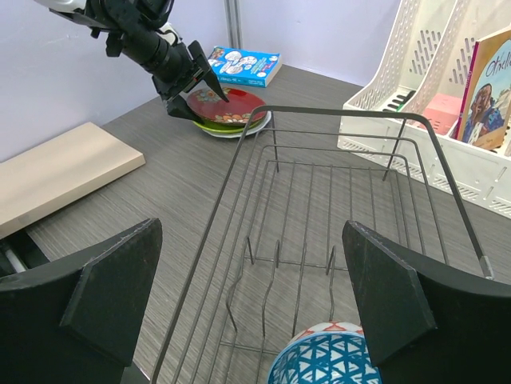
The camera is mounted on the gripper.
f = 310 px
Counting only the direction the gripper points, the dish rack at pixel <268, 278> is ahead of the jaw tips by 9cm.
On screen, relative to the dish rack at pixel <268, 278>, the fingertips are higher.
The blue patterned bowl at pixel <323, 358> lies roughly 19cm from the fingertips.
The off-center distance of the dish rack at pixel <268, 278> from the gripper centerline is 2cm right.
